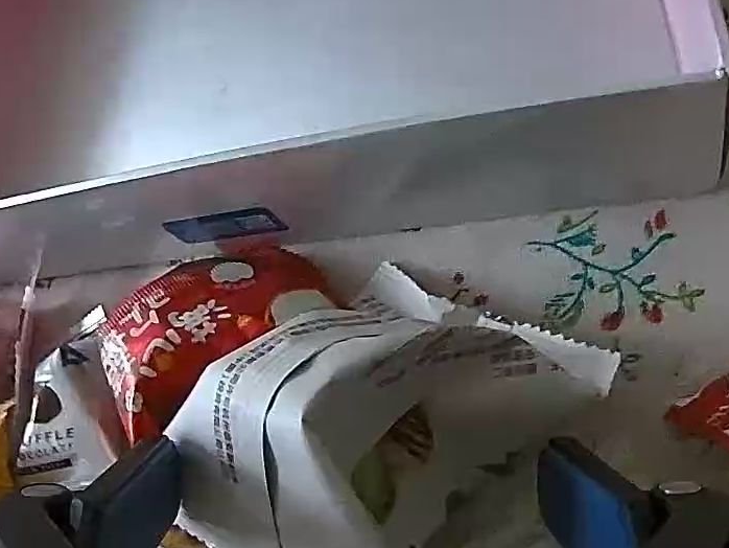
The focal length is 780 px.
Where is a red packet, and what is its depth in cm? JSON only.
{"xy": [197, 334], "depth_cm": 17.3}
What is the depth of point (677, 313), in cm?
16.7
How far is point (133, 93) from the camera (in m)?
0.26
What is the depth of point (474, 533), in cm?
14.9
